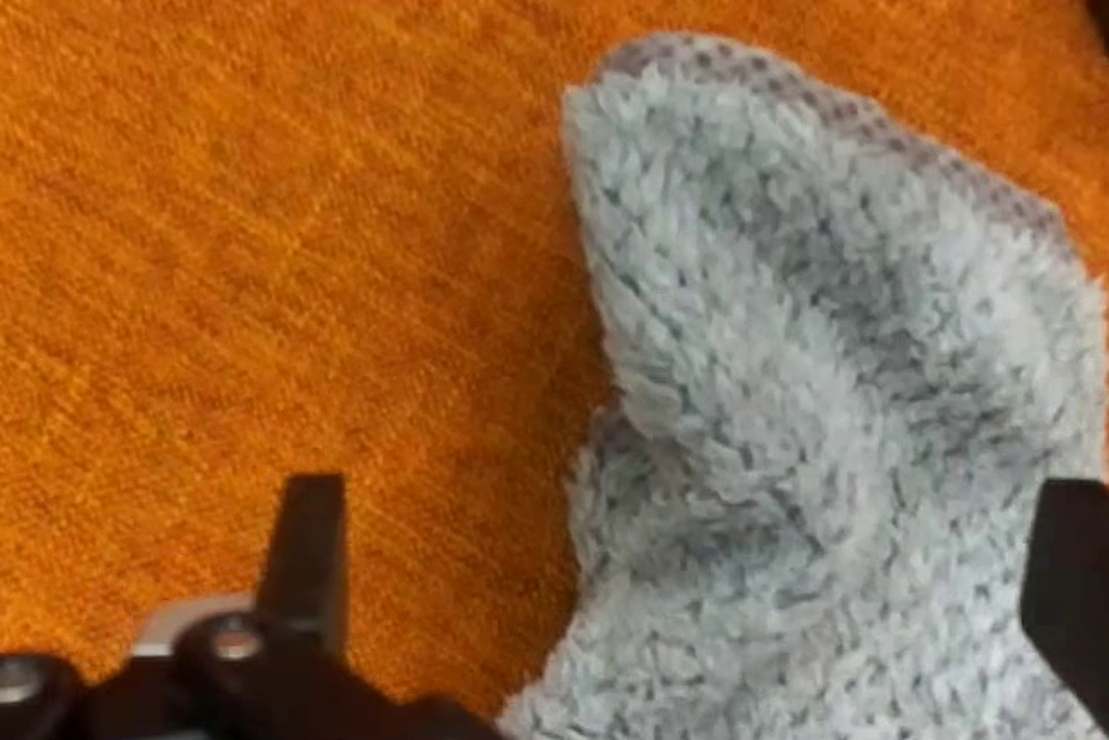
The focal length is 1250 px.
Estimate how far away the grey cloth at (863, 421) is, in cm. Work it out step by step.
Real span: about 8.6 cm
Endpoints: (596, 418), (1106, 425)
Span in the image = sqrt((1106 - 596)^2 + (425 - 418)^2) = 510 px
Distance = focal length * real span / span in the image = 1250 * 8.6 / 510 = 21.1 cm
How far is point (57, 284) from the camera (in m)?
0.237
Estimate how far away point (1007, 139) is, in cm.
23.4
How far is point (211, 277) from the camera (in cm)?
23.7
